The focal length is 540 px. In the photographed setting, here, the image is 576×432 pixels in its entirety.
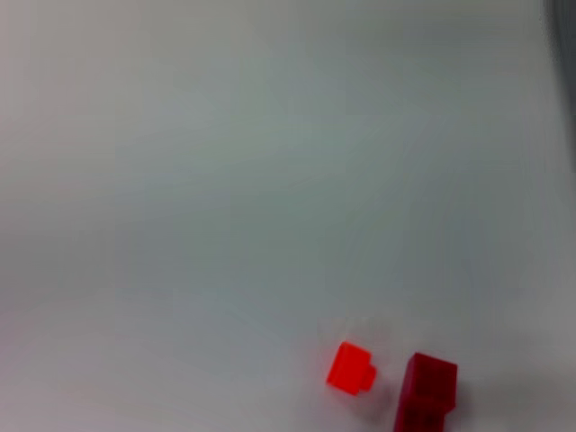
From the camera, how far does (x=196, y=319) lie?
8.19 inches

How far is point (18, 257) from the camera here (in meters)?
0.21

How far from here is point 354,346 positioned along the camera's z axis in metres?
0.20

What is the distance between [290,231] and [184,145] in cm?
5.7

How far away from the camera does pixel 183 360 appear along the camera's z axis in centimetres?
20.4

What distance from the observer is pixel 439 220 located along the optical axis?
22.2cm

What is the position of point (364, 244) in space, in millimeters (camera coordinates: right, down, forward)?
(28, 10, 218)

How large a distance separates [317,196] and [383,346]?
0.211 feet

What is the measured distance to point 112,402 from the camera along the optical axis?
0.651 ft

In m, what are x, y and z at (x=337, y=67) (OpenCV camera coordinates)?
(0.019, -0.066, 0.238)

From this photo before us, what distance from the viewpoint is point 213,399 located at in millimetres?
201

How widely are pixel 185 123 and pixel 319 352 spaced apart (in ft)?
0.35

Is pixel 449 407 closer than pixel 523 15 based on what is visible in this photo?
Yes

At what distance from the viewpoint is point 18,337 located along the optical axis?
20.3 centimetres

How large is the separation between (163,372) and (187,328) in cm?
1.8

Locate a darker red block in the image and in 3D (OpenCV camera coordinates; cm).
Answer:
[427,393], at (4.8, 6.3, 19.8)

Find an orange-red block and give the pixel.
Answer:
[349, 369]
